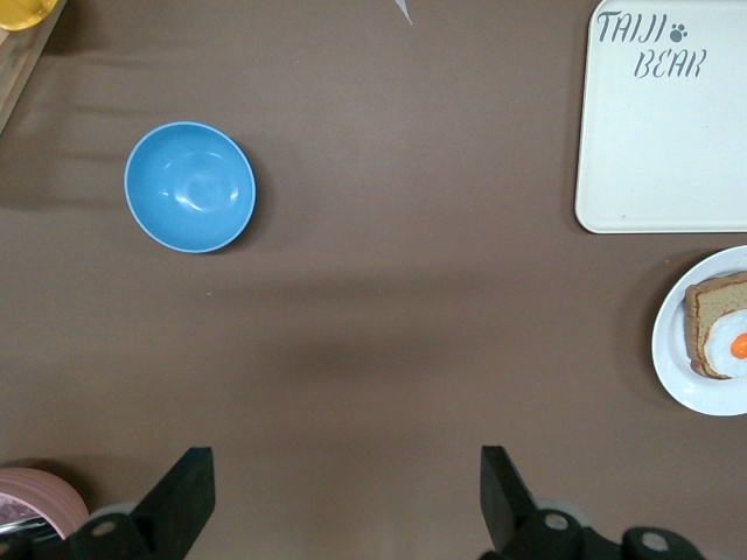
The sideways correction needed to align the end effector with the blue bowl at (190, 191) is 0.201 m to the left.
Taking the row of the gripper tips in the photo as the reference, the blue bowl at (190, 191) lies above it.
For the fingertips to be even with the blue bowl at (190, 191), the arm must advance 0.357 m.
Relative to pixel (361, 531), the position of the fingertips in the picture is higher.
